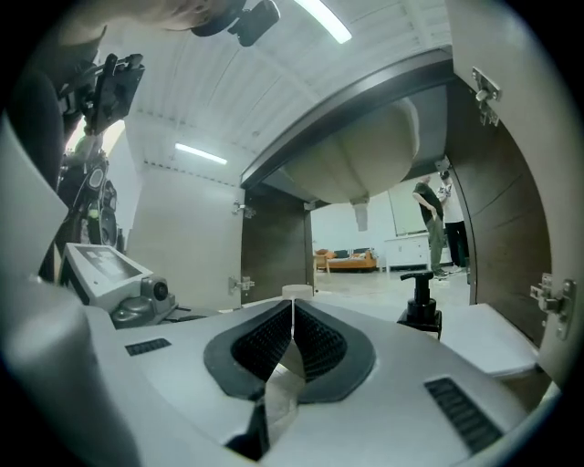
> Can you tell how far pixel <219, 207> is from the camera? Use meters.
0.451 meters.
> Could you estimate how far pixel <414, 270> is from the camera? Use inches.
96.9 inches.
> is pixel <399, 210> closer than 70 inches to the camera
Nope.
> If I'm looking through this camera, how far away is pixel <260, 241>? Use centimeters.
57.4 centimeters.
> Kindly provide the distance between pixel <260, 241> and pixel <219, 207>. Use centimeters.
21.4 centimeters.
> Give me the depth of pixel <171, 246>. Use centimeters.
32.5 centimeters.
